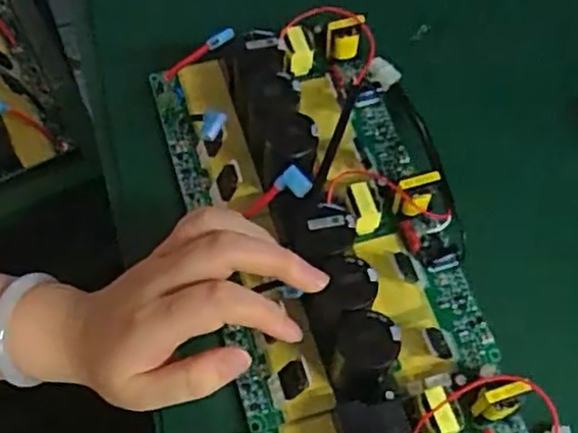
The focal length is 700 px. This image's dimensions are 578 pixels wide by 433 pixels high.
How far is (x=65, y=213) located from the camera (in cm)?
57.1

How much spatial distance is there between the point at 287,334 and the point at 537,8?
323mm

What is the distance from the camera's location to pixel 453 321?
38.0 cm

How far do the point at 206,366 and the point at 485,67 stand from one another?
29.1 cm

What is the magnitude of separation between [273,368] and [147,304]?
0.079m

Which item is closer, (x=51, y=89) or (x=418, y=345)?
(x=418, y=345)

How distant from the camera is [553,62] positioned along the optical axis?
1.600 ft

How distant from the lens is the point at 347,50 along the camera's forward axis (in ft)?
1.490

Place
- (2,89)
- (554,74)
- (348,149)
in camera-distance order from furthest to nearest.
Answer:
1. (2,89)
2. (554,74)
3. (348,149)

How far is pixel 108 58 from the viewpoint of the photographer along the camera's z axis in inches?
18.98

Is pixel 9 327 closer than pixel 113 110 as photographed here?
Yes

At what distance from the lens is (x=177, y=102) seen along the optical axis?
441mm

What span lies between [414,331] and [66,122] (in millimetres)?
364

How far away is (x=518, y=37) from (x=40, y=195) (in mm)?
384

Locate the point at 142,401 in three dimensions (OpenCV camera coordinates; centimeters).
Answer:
(-7.3, 9.2, 34.2)

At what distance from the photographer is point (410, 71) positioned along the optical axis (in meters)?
0.485

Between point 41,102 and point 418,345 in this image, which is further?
point 41,102

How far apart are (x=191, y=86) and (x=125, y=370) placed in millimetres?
209

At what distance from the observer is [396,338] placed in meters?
0.324

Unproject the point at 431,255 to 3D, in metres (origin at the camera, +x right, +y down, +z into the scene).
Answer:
(0.081, 0.022, 0.398)

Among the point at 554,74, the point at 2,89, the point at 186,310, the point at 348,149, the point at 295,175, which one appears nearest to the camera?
the point at 186,310

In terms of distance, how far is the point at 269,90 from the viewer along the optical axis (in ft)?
1.289

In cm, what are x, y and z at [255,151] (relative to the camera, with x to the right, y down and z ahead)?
(-2.0, -3.8, 41.5)
